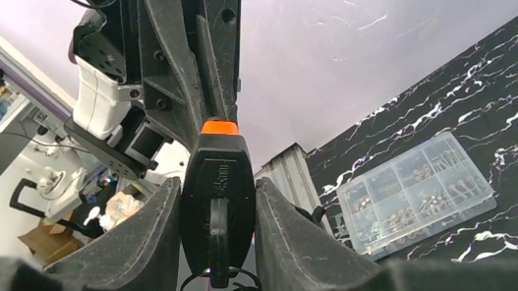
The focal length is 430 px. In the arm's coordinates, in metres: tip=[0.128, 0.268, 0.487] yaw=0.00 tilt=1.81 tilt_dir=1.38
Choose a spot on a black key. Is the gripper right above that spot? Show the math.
Black key: at (212, 246)
Spot straight below the gripper: below the picture
Error right in the picture ≈ 0.000 m
Error up in the picture ≈ -0.030 m, after correcting for the viewing angle (in raw pixels, the point is above the landing spot)
Picture right, in the arm's axes = (cos(yaw), sin(yaw)) = (cos(0.00), sin(0.00)) = (1.000, 0.000)
Picture up, in the arm's axes = (-sin(yaw), cos(yaw)) = (0.000, 1.000)
Move = error right × picture right + error up × picture up = 0.000 × (1.000, 0.000) + (-0.030) × (0.000, 1.000) = (0.000, -0.030) m
Target = tip + move = (0.128, 0.268) + (0.000, -0.030) = (0.128, 0.238) m
Length of the move = √(0.000² + (-0.030)²) = 0.030 m
Lined up (within 0.02 m)? 0.030 ≥ 0.02, so no
